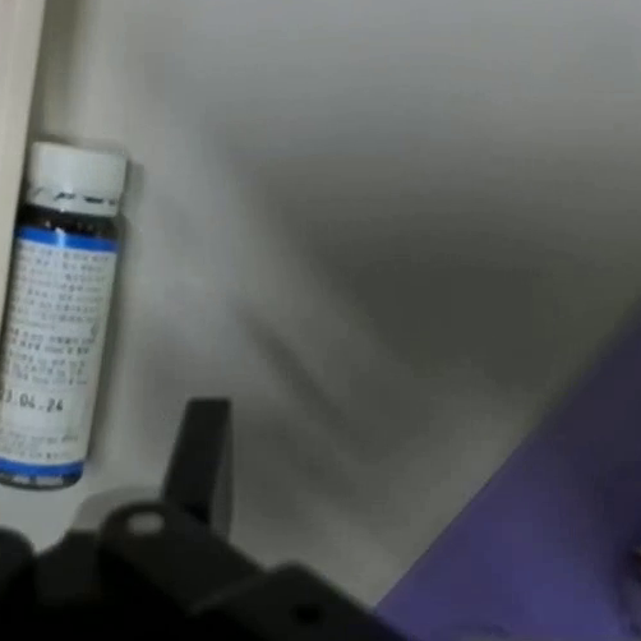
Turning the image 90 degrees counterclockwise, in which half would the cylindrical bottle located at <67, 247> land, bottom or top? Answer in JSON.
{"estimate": "bottom"}
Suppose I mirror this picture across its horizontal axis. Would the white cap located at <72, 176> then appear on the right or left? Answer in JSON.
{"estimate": "left"}
